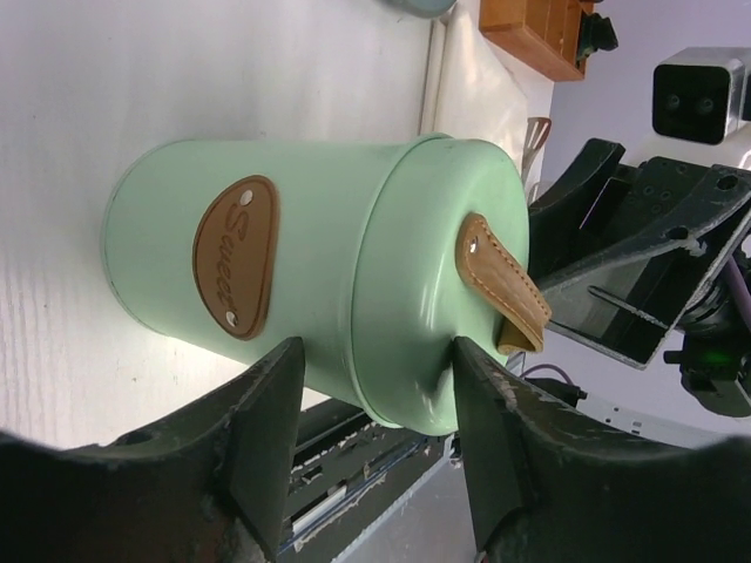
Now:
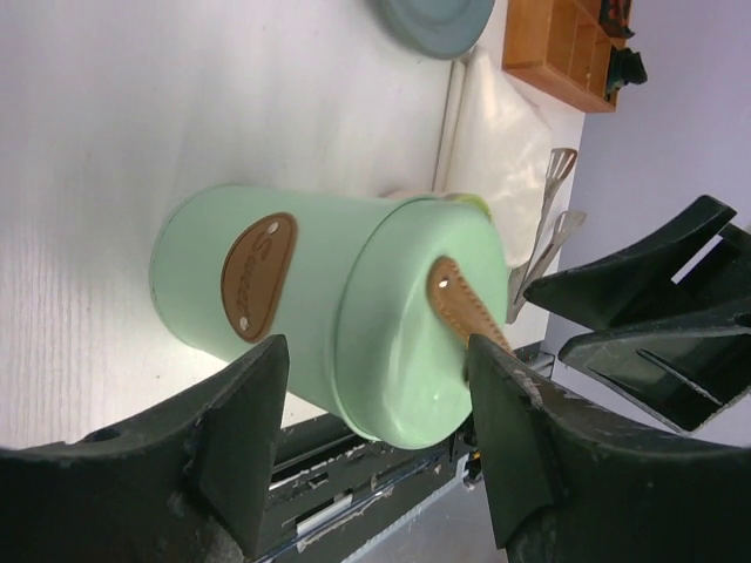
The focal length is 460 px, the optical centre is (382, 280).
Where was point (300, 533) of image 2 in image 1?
[297, 531]
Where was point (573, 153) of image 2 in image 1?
[547, 122]
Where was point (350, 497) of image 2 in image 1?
[344, 489]
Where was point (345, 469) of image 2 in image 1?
[338, 460]
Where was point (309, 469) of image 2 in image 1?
[302, 464]
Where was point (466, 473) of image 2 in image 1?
[452, 451]
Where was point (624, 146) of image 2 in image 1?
[593, 115]
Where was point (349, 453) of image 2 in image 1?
[341, 443]
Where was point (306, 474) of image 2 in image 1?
[300, 470]
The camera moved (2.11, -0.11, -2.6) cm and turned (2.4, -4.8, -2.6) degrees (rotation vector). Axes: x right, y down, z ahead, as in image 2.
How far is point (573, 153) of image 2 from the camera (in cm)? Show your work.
In image 1: (547, 122)
Lens distortion: small
With the camera's turn undone = (547, 122) rotated by (-2.4, 4.8, 2.6) degrees = (596, 147)
Parallax in x = 596 - 573 = 23 px
Pixels from centre = 596 - 382 = 214 px
Depth = (focal length * move right - pixels from centre * move ahead) / parallax = (460 * 2.11 - 214 * (-2.6)) / 23 = (970.6 - (-556.4)) / 23 = 1527 / 23 = 66.4 cm
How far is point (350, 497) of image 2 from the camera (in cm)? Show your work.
In image 1: (344, 489)
Lens distortion: small
With the camera's turn undone = (344, 489) rotated by (-2.4, 4.8, 2.6) degrees = (372, 511)
Parallax in x = 372 - 350 = 22 px
Pixels from centre = 372 - 382 = -10 px
Depth = (focal length * move right - pixels from centre * move ahead) / parallax = (460 * 2.11 - (-10) * (-2.6)) / 22 = (970.6 - 26) / 22 = 944.6 / 22 = 42.9 cm
